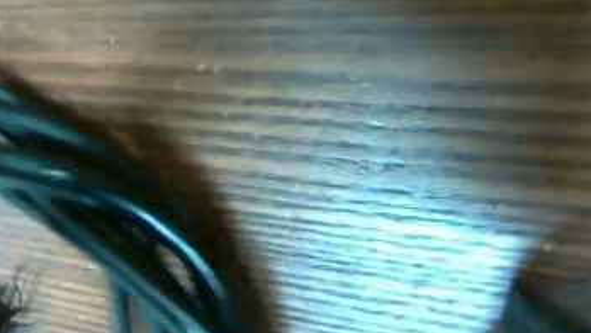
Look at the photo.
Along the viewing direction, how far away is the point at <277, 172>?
10.3 cm
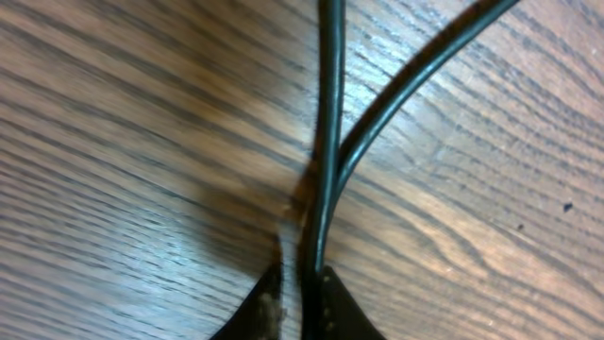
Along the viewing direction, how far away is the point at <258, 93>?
7.6 cm
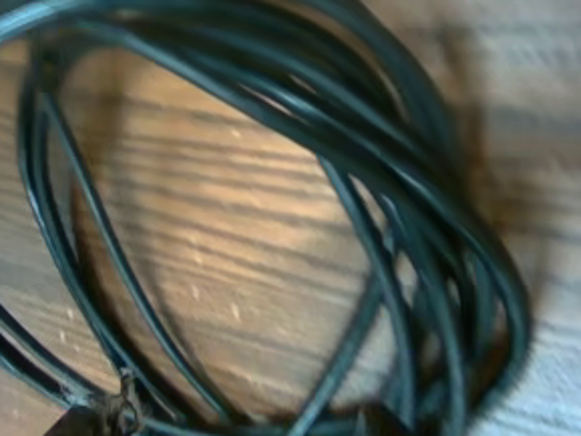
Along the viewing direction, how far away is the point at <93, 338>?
20.4 cm
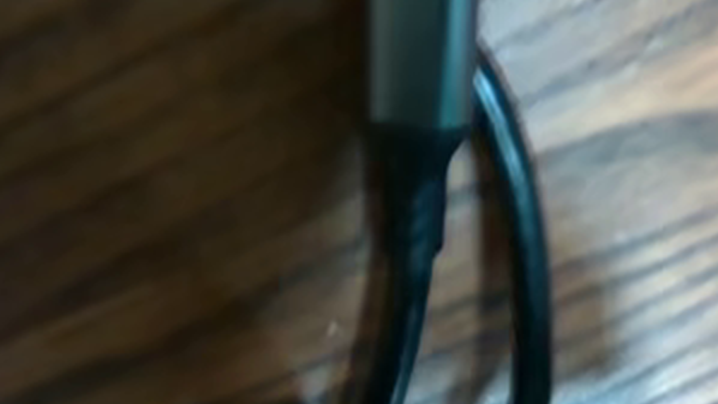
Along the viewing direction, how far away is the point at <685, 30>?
8.9 cm
